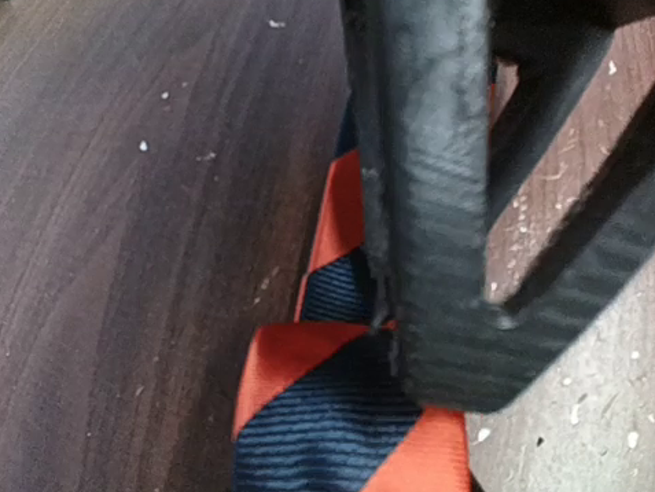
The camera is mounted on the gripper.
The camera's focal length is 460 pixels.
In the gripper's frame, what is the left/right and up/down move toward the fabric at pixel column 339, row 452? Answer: Left by 0.2 centimeters and up by 3.3 centimeters
